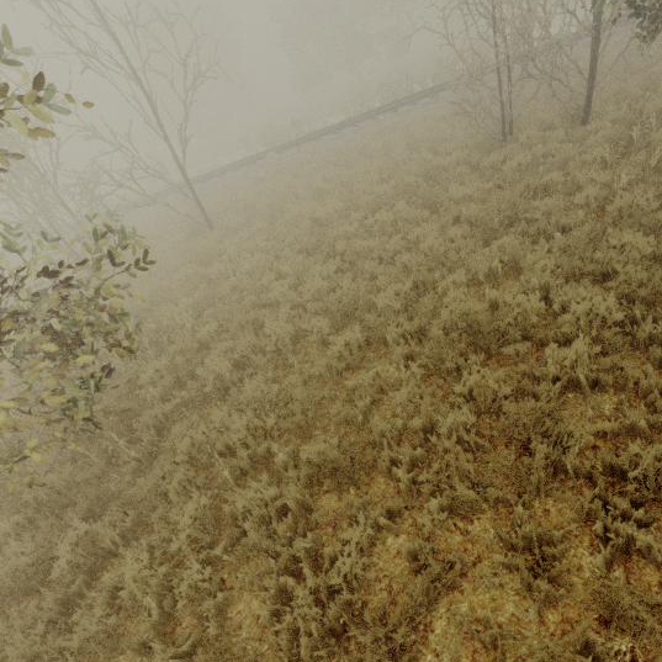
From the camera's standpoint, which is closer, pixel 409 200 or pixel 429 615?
pixel 429 615

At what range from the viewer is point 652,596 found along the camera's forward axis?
286 cm

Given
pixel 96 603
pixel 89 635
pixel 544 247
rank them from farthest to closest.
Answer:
pixel 544 247
pixel 96 603
pixel 89 635

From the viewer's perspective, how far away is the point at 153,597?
3956 mm

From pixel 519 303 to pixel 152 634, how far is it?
575cm

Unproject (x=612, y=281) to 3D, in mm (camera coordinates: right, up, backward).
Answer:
(4025, 701, -5620)

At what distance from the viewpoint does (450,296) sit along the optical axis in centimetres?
594

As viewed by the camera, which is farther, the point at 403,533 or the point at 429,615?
the point at 403,533

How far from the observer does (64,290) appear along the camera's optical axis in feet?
16.4

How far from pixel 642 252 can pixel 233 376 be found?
20.7ft

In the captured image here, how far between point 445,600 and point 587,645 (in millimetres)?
1029

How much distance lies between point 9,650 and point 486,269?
7.35 metres

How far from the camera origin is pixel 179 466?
527cm

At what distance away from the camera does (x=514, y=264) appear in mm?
6726

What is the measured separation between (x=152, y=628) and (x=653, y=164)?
1006 cm

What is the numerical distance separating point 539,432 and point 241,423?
3.47 meters

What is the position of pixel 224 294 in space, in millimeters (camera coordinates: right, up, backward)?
(-2545, 878, -9526)

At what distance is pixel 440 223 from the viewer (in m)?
8.50

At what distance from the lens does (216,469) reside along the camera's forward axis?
545cm

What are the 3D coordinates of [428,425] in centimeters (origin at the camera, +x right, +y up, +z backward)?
(114, -111, -456)

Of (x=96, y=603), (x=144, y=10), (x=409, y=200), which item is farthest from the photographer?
(x=144, y=10)

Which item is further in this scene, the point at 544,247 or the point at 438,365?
the point at 544,247
